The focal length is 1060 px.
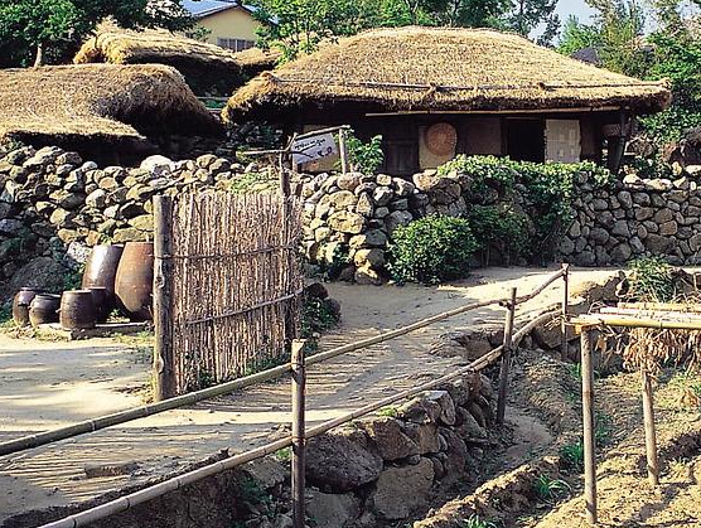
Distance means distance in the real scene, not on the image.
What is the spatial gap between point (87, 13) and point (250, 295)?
15.4m

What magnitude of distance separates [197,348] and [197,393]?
8.54 feet

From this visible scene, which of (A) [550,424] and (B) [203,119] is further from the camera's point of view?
(B) [203,119]

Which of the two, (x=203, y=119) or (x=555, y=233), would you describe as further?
(x=203, y=119)

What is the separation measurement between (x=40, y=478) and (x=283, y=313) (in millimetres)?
3251

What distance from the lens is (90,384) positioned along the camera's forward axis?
8.80 metres

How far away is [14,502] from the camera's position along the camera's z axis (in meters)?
6.09

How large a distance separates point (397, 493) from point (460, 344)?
267 cm

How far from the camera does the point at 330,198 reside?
13734 millimetres

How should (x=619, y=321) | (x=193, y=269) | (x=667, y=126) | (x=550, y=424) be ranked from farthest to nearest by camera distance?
(x=667, y=126) > (x=550, y=424) > (x=193, y=269) > (x=619, y=321)

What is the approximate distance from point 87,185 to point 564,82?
27.5 feet

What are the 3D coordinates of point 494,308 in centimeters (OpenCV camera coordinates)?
(154, 47, 1130)

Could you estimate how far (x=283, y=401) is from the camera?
8180 millimetres

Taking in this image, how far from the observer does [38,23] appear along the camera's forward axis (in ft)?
73.8

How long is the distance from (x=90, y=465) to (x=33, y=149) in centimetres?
1090

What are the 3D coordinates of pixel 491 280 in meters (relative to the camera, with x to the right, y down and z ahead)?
(1.78, 0.21, 13.40)

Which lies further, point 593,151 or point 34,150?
point 593,151

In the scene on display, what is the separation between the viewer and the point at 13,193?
15116 mm

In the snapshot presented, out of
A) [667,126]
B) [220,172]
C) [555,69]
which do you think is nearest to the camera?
[220,172]

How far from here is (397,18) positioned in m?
28.1

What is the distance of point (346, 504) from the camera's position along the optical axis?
699cm

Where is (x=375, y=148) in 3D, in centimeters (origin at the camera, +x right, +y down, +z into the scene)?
(36, -168, 1539)

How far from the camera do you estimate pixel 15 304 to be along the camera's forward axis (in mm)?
11625
